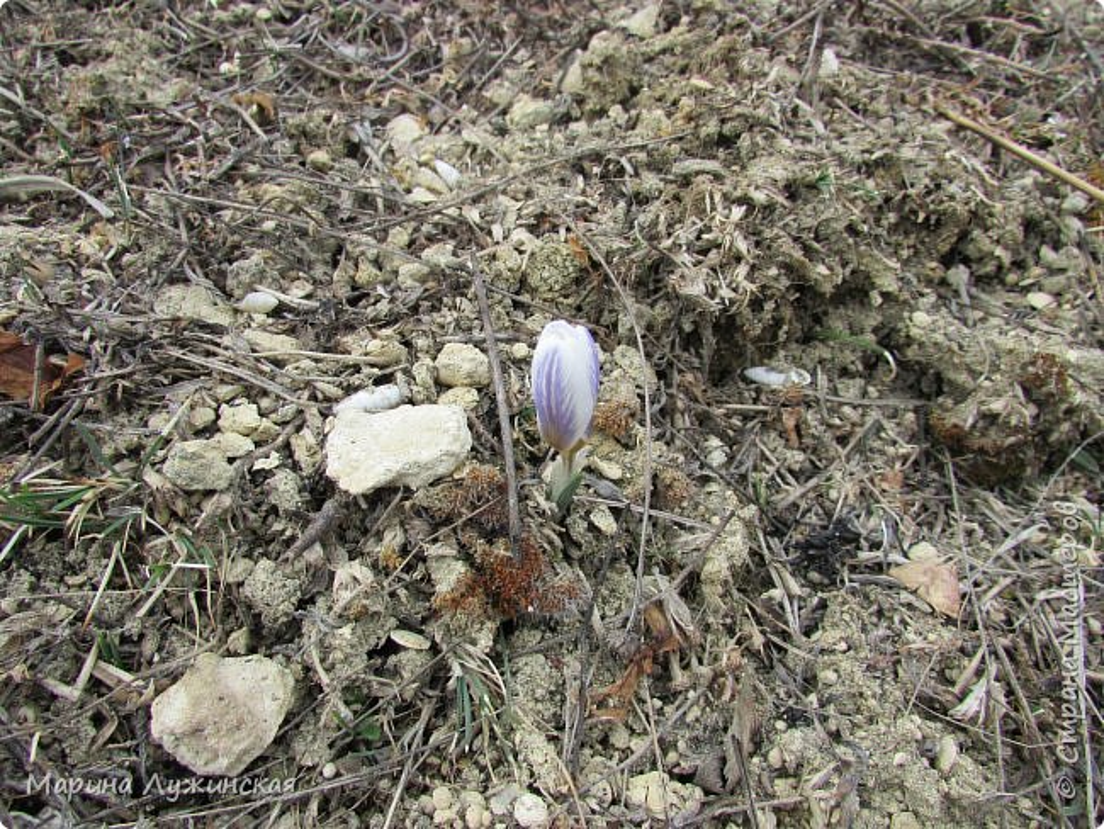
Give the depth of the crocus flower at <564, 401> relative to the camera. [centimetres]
Maybe 24.5 cm.
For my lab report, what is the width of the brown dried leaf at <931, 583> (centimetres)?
Around 1.2 cm across.
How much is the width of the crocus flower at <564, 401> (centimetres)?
Around 1.5 cm, I'd say.
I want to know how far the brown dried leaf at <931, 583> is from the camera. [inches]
It's roughly 11.4 in from the lens.
